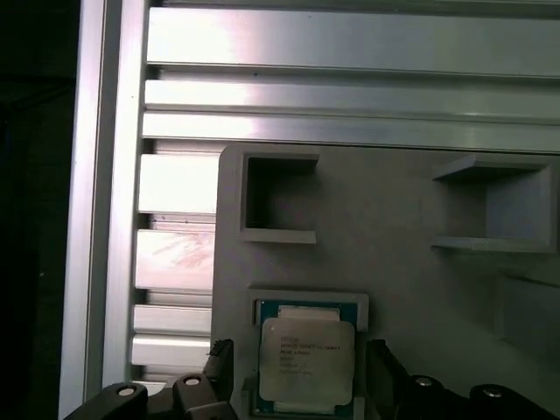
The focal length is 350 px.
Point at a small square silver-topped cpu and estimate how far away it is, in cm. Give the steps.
Position in the image: (306, 363)
Opposite edges: (260, 362), (353, 367)
Size in the image = sqrt((353 - 260)^2 + (367 - 362)^2) = 93 px
True size ≈ 4.3 cm
Distance from the camera = focal length * true size / size in the image = 350 * 4.3 / 93 = 16.2 cm
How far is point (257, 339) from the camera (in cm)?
17.1
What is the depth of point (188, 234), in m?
0.182
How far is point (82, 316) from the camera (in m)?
0.181
